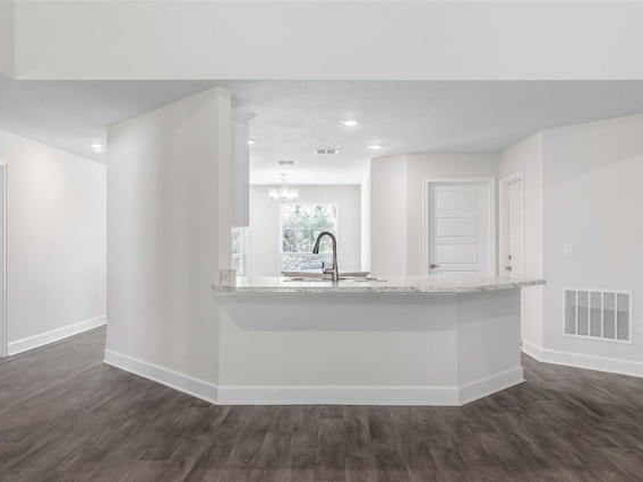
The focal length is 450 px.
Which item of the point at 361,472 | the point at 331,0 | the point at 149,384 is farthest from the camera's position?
the point at 149,384

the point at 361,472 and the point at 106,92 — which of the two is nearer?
the point at 361,472

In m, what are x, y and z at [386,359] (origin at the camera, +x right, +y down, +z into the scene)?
(0.49, 0.89, 3.39)

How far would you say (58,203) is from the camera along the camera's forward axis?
5.71 m

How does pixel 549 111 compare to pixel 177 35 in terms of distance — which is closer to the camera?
pixel 177 35

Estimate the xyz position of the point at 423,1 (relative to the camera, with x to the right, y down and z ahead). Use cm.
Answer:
(74, -172, 321)

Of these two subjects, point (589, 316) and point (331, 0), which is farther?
point (589, 316)

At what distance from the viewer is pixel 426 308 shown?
11.1 ft

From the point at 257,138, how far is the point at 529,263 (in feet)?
11.1

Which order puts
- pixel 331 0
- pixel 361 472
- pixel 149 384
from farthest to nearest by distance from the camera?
pixel 149 384, pixel 331 0, pixel 361 472

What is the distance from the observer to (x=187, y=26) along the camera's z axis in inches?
129

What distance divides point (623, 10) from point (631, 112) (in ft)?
4.02

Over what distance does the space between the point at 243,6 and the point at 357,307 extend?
2.34 metres

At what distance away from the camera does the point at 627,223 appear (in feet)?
13.7

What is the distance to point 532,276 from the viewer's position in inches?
193

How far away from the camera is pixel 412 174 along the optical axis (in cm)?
606

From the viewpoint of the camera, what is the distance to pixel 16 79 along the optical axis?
3.34 metres

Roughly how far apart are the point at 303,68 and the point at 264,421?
250 cm

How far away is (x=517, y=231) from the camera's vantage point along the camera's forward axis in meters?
5.47

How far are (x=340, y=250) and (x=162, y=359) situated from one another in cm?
616

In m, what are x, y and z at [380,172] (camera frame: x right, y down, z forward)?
(0.85, -0.97, 6.36)

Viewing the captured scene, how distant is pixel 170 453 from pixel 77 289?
13.9 feet

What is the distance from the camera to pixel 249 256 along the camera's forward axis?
32.4 feet
